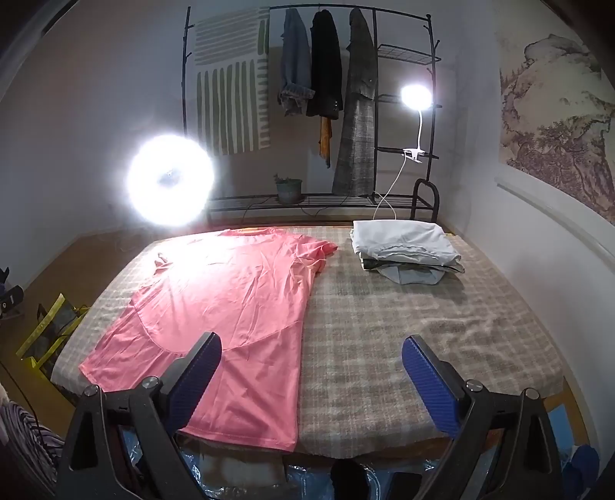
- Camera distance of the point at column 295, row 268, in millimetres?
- Roughly 531 millimetres
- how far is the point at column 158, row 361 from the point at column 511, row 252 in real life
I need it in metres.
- Roughly 1.401 metres
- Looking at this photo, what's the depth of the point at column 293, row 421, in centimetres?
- Roughly 25.0 centimetres
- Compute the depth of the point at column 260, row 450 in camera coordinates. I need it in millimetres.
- Roughly 225 millimetres
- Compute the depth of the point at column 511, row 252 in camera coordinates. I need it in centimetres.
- Roughly 86.3 centimetres
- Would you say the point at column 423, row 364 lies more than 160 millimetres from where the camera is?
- No
